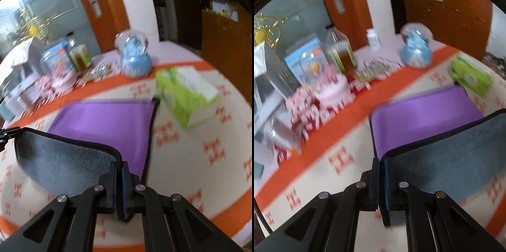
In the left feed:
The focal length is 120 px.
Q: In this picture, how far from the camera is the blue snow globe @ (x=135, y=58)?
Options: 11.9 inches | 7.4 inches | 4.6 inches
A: 11.9 inches
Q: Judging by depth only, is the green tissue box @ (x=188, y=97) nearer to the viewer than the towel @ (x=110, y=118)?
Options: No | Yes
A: Yes
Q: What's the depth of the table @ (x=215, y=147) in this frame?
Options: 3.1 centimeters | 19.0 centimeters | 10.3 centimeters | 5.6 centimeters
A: 19.0 centimeters
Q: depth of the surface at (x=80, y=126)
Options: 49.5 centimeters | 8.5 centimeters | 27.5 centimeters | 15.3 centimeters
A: 27.5 centimeters
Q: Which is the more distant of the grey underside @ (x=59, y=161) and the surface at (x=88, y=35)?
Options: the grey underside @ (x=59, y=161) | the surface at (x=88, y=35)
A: the surface at (x=88, y=35)
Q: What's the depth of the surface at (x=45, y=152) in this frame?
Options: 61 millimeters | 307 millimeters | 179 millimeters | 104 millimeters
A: 179 millimeters
